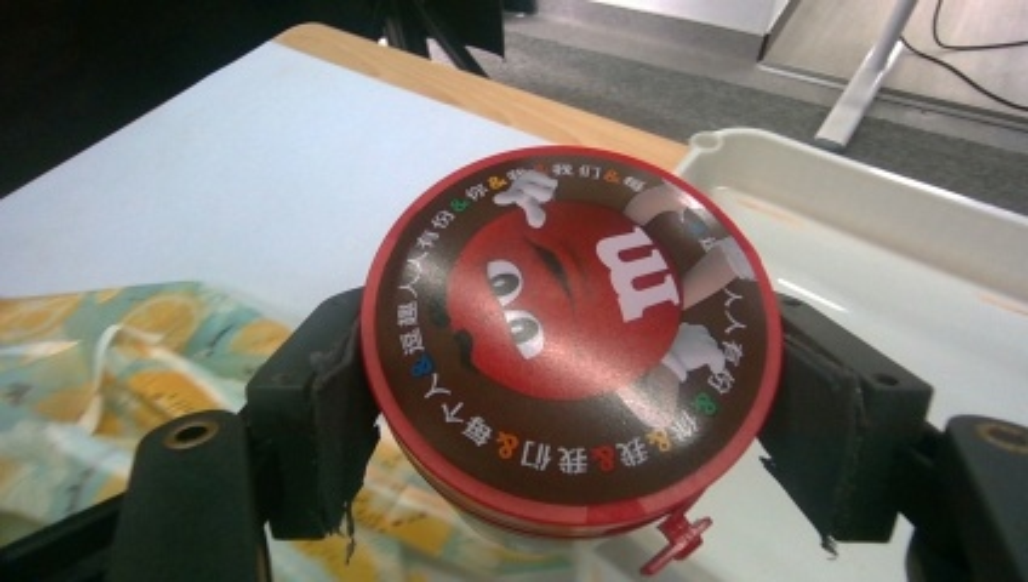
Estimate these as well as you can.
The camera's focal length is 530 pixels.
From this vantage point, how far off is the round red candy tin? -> 3.1 in
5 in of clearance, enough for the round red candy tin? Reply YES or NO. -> YES
